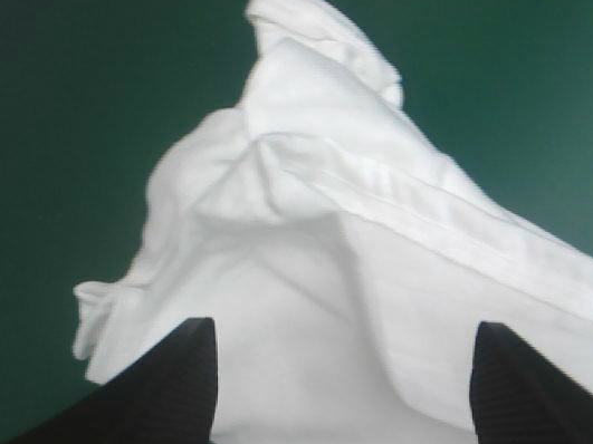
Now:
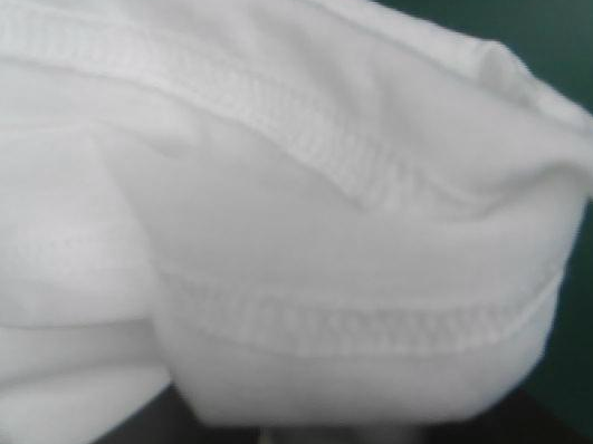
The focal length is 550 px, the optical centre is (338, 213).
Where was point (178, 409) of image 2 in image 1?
on the gripper
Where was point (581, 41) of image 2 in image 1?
out of view
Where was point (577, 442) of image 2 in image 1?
on the gripper
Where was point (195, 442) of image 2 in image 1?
on the gripper
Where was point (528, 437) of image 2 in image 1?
on the gripper
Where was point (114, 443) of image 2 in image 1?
on the gripper
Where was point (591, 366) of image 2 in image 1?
out of view
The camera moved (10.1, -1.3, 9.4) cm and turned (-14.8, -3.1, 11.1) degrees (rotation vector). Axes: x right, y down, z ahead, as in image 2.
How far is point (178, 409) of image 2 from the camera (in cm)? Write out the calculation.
Match in image 1: it moves with the camera, so can't triangulate
Depth by eye ≈ 8.1 cm
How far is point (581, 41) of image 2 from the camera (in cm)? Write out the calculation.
Match in image 1: out of view, so can't triangulate
Depth by eye ≈ 10.2 cm
